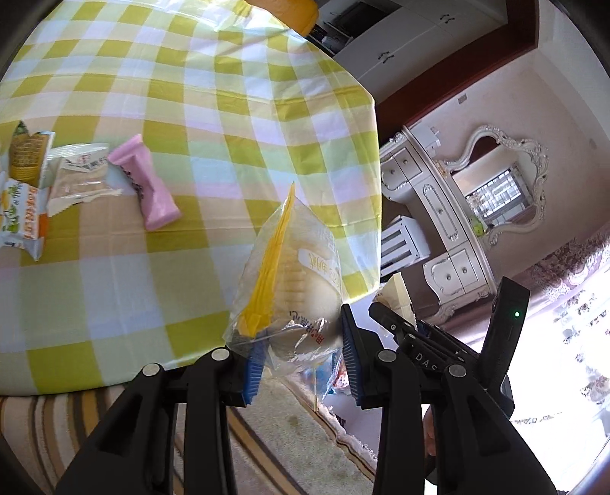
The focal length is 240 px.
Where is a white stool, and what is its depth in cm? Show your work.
Location: (405, 246)
Edge pixels: (389, 225), (407, 266)
Apparent span = sqrt((407 - 389)**2 + (266 - 225)**2) = 45 px
True span ~ 23.8 cm
Distance from the camera = focal length * true span / apparent span = 240 * 23.8 / 45 = 126.9 cm
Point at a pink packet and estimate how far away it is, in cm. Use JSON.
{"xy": [159, 210], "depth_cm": 15.6}
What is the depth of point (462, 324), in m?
1.045
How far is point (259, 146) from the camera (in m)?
0.311
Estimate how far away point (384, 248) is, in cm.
125.1
